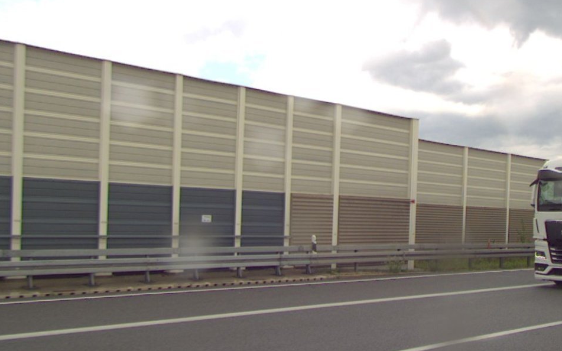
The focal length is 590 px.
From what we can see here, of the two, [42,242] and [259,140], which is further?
[259,140]

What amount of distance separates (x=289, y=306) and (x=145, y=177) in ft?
23.3

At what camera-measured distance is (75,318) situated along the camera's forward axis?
9261 mm

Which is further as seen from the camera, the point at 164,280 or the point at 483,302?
the point at 164,280

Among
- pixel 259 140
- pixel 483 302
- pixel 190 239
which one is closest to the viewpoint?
pixel 483 302

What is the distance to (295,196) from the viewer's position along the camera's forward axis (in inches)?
743

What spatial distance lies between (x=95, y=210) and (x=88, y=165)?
1.13m

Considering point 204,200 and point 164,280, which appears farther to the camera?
point 204,200

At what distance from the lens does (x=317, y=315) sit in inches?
376

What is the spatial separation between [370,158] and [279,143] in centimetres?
401

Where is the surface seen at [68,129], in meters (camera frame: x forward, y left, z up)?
(15.20, 5.23, 1.07)

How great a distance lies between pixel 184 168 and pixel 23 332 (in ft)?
29.8

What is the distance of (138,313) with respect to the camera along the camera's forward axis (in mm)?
9744

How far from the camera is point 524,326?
8.39 metres

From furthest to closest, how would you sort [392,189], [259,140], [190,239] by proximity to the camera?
1. [392,189]
2. [259,140]
3. [190,239]

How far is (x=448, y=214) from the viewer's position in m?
28.9

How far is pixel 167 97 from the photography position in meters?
16.7

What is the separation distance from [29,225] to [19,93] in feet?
9.84

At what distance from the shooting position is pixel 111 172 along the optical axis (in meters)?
15.7

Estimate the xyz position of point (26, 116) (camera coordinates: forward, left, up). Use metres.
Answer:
(14.63, 5.97, 1.30)

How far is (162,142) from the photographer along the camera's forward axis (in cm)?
1656

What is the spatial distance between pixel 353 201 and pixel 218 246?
20.1 ft

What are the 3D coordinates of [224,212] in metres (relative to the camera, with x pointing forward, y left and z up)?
(17.57, 1.64, -1.07)
